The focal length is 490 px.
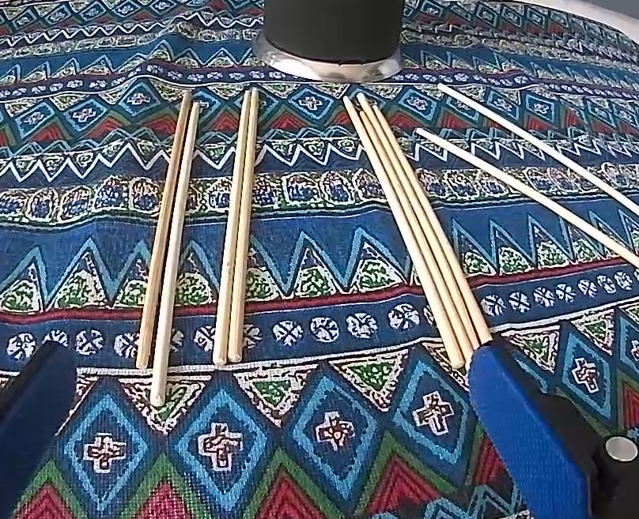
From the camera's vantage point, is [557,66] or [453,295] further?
[557,66]

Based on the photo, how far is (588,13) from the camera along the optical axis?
0.67 m

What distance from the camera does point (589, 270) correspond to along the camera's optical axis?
0.732ft

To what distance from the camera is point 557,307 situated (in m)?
0.20

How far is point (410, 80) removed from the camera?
346 millimetres

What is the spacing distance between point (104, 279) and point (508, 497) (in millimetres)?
173

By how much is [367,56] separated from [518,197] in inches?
5.97

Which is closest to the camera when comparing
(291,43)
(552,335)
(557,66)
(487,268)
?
(552,335)

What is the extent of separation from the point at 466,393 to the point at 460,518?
49 mm

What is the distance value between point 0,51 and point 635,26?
3.242ft

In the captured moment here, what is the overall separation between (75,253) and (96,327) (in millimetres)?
41

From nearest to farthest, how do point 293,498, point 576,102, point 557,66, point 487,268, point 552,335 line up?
point 293,498 → point 552,335 → point 487,268 → point 576,102 → point 557,66

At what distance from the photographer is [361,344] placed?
182 millimetres

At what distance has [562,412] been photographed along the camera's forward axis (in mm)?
83

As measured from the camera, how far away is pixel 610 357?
0.615 ft

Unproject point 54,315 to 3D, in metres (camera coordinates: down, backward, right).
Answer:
(0.024, -0.169, -0.102)

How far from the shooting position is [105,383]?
156mm

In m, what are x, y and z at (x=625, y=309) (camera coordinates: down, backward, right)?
(0.028, -0.208, 0.153)

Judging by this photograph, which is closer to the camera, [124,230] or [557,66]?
[124,230]

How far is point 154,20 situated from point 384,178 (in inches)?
11.59

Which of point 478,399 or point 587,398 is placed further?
point 587,398

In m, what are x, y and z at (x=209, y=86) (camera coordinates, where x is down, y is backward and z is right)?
(-0.115, -0.305, -0.072)

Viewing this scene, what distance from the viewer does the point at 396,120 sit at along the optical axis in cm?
30.0
